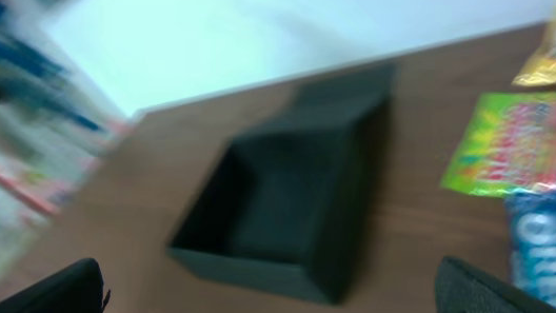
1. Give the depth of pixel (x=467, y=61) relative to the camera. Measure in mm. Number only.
479
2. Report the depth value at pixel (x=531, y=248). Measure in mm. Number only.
255
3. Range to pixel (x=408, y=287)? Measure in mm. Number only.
315
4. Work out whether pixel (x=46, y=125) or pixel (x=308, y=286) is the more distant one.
pixel (x=46, y=125)
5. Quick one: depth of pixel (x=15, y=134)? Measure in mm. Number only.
1045
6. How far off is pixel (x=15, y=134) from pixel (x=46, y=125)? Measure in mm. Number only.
94
